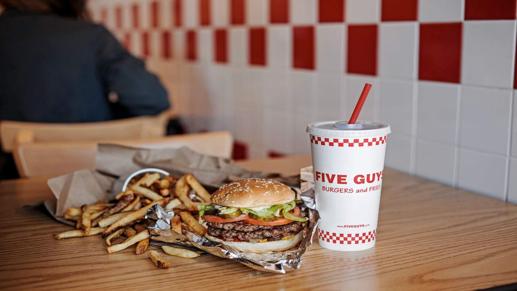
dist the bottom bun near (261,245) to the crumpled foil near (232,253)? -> 5.4 centimeters
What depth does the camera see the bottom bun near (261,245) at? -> 92.4 centimeters
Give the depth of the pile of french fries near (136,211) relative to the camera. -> 100.9 centimeters
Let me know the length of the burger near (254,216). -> 12.7 centimeters
